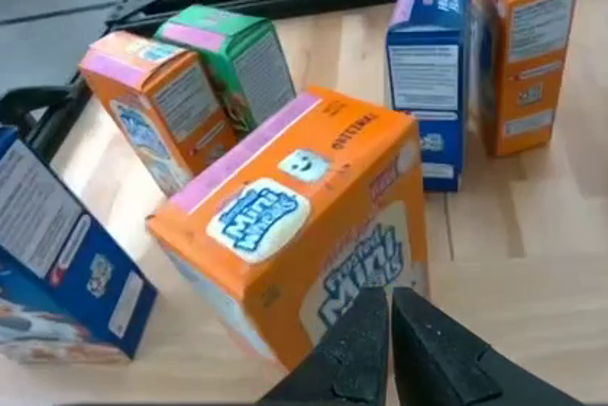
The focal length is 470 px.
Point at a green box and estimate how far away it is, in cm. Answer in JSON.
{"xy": [233, 39], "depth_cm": 27.0}
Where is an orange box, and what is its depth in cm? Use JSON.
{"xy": [144, 74], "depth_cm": 26.2}
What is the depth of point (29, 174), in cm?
17.9
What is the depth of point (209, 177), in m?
0.131
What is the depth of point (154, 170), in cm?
34.7
